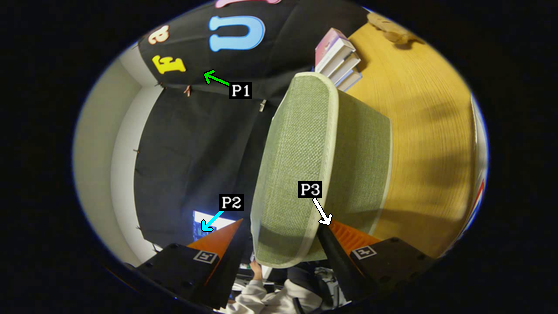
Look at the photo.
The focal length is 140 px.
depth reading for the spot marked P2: 798 millimeters.
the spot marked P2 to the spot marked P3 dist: 1026 millimeters.
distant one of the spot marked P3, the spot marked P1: The spot marked P1.
